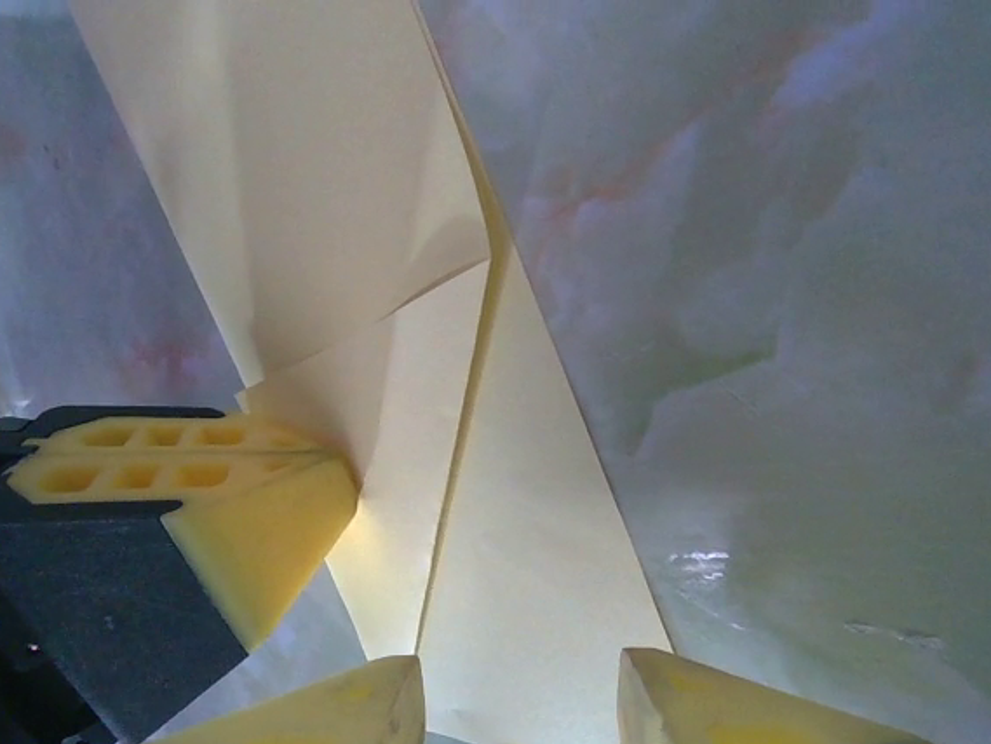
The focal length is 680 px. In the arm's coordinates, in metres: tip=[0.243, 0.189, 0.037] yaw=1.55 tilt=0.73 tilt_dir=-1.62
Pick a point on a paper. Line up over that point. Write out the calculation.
Paper: pixel (521, 577)
Spot straight below the gripper: (627, 591)
Gap right in the picture ≈ -0.023 m
Gap up in the picture ≈ -0.007 m, after correcting for the viewing angle (in raw pixels, the point is above the landing spot)
Picture right, in the arm's axes = (cos(yaw), sin(yaw)) = (cos(1.55), sin(1.55)) = (0.021, 1.000)
Picture up, in the arm's axes = (-sin(yaw), cos(yaw)) = (-1.000, 0.021)
Move = gap right × picture right + gap up × picture up = -0.023 × (0.021, 1.000) + (-0.007) × (-1.000, 0.021) = (0.007, -0.023) m
Goal = tip + move = (0.243, 0.189) + (0.007, -0.023) = (0.250, 0.166) m
Length of the move = √(0.007² + (-0.023)²) = 0.024 m
Lined up already (within 0.02 m)? 0.024 ≥ 0.02, so no
